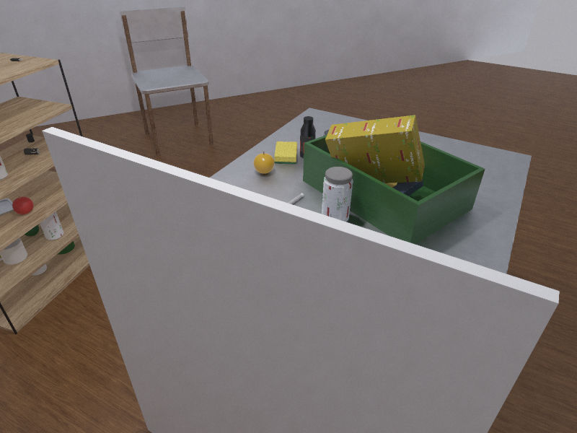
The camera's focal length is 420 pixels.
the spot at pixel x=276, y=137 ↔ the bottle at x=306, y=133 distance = 20.1 cm
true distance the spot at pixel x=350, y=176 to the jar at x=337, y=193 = 4.8 cm
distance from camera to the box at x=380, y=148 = 100.4 cm
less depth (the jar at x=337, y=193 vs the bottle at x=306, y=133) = the jar
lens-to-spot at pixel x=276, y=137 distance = 144.7 cm
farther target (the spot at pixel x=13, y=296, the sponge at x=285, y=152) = the spot at pixel x=13, y=296
